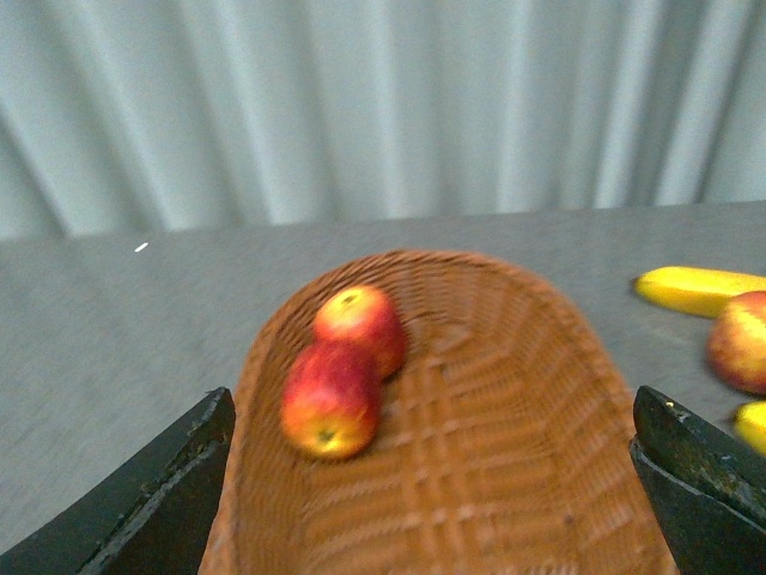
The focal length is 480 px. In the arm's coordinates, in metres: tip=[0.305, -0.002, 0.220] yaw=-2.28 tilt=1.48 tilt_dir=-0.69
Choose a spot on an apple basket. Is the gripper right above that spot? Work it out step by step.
Apple basket: pixel (496, 470)
Spot straight below the gripper: below the image
Gap right in the image ≈ 0.045 m
Gap up in the image ≈ 0.111 m
Image right, in the arm's axes = (cos(yaw), sin(yaw)) = (cos(-2.28), sin(-2.28)) = (-0.651, -0.759)
Image up, in the arm's axes = (-sin(yaw), cos(yaw)) = (0.759, -0.651)
Move = gap right × image right + gap up × image up = 0.045 × (-0.651, -0.759) + 0.111 × (0.759, -0.651) = (0.055, -0.106) m
New position = tip + move = (0.305, -0.002) + (0.055, -0.106) = (0.360, -0.108) m
Length of the move = √(0.055² + (-0.106)²) = 0.119 m
Lined up (within 0.02 m)? 0.119 ≥ 0.02, so no
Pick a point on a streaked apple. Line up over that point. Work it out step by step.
Streaked apple: pixel (360, 314)
Spot straight below the gripper: below the image
Gap right in the image ≈ -0.037 m
Gap up in the image ≈ 0.198 m
Image right, in the arm's axes = (cos(yaw), sin(yaw)) = (cos(-2.28), sin(-2.28)) = (-0.651, -0.759)
Image up, in the arm's axes = (-sin(yaw), cos(yaw)) = (0.759, -0.651)
Move = gap right × image right + gap up × image up = -0.037 × (-0.651, -0.759) + 0.198 × (0.759, -0.651) = (0.174, -0.101) m
New position = tip + move = (0.305, -0.002) + (0.174, -0.101) = (0.479, -0.103) m
Length of the move = √(0.174² + (-0.101)²) = 0.201 m
Lined up before moving (within 0.02 m)? 0.201 ≥ 0.02, so no
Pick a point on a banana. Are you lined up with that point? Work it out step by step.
Banana: pixel (689, 290)
Spot straight below the gripper: below the image
Gap right in the image ≈ 0.232 m
Gap up in the image ≈ 0.257 m
Image right, in the arm's axes = (cos(yaw), sin(yaw)) = (cos(-2.28), sin(-2.28)) = (-0.651, -0.759)
Image up, in the arm's axes = (-sin(yaw), cos(yaw)) = (0.759, -0.651)
Move = gap right × image right + gap up × image up = 0.232 × (-0.651, -0.759) + 0.257 × (0.759, -0.651) = (0.044, -0.343) m
New position = tip + move = (0.305, -0.002) + (0.044, -0.343) = (0.349, -0.345) m
Length of the move = √(0.044² + (-0.343)²) = 0.346 m
Lined up (within 0.02 m)? 0.346 ≥ 0.02, so no
